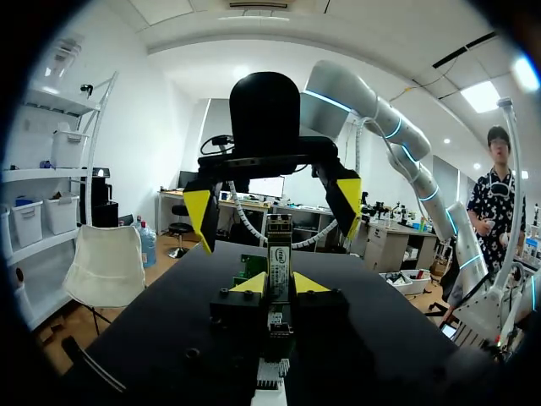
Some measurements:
- Does the gap between the lens and pixel (x=176, y=69) exceed 10 feet?
- No.
- Does the gap between the lens and pixel (x=219, y=59) exceed 10 feet?
- No.
- Does the gap between the lens and pixel (x=213, y=172) exceed 1 foot?
- No.
